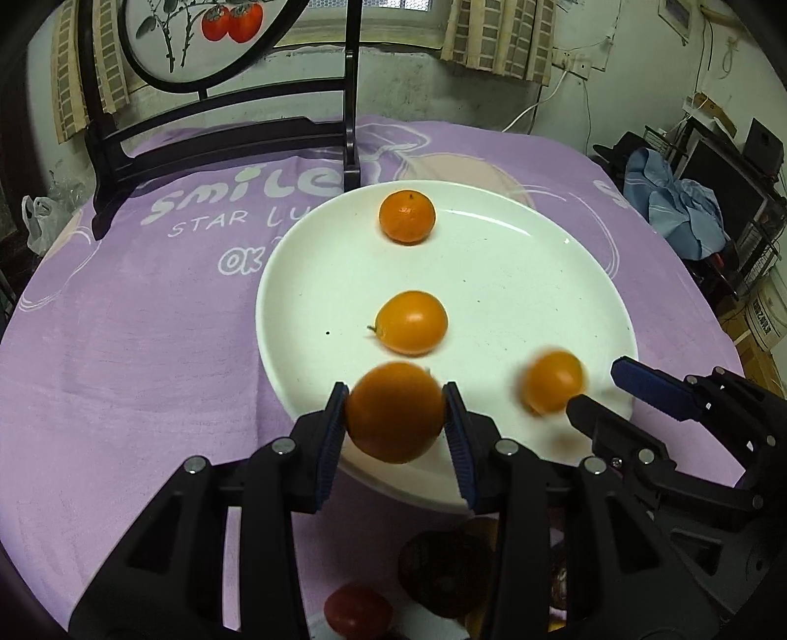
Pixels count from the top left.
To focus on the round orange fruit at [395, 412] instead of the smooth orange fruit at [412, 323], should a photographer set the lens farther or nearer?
Nearer
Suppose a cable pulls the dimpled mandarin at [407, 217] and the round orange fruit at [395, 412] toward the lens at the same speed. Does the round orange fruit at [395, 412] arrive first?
Yes
